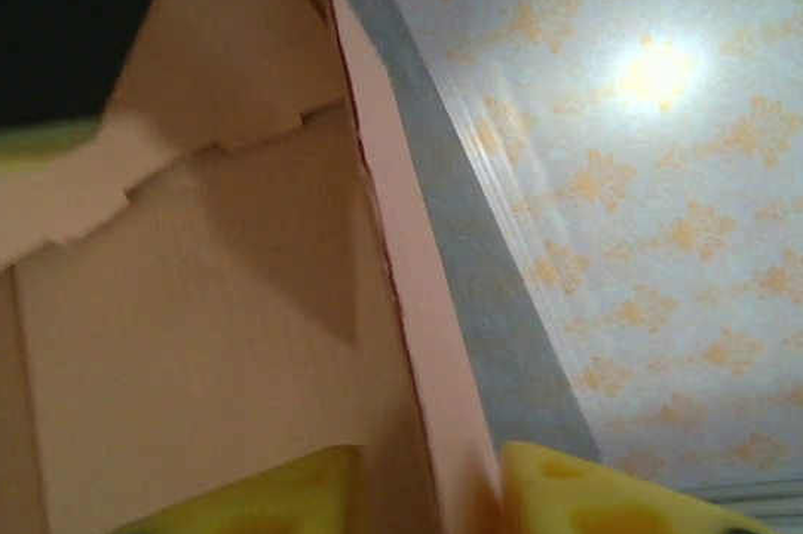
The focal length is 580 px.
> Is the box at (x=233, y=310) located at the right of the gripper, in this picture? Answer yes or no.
No
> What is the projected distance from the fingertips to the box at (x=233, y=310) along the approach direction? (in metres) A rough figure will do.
Roughly 0.06 m.
